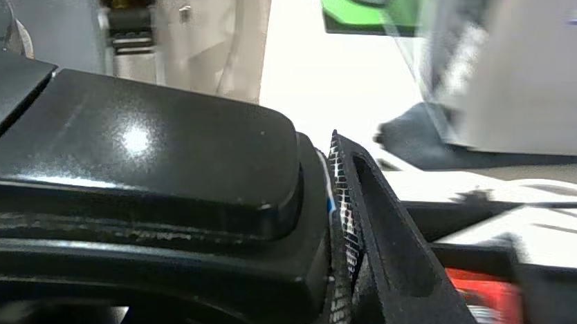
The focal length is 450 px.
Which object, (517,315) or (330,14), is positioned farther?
(330,14)

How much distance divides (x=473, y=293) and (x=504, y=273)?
28 millimetres

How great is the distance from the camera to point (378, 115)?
672 millimetres

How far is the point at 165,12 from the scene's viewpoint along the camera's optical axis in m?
1.415

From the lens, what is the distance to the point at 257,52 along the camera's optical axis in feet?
5.395

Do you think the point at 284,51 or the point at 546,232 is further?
the point at 284,51

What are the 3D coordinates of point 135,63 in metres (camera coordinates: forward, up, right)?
(1.371, 0.310, -0.483)

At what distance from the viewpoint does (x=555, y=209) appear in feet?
1.553

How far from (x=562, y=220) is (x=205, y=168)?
0.491 m

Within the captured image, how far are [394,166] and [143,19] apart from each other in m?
1.021

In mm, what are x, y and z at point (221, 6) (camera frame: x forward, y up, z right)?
(1549, 540, -238)

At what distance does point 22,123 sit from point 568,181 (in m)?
0.588

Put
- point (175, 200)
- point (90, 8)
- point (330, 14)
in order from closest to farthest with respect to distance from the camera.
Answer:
1. point (175, 200)
2. point (330, 14)
3. point (90, 8)

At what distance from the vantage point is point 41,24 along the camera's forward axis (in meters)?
1.590

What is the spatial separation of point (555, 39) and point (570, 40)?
14 millimetres

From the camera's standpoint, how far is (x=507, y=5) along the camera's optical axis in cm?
43.9

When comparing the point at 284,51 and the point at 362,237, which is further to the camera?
the point at 284,51

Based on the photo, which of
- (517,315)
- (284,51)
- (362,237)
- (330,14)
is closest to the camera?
(362,237)

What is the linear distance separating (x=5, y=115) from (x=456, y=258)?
33.2 cm

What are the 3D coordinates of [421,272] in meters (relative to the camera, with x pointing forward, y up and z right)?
(0.076, -0.019, 0.022)

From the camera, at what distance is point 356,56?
32.56 inches

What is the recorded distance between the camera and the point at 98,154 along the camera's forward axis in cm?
5.9

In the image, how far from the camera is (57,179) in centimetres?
5.4
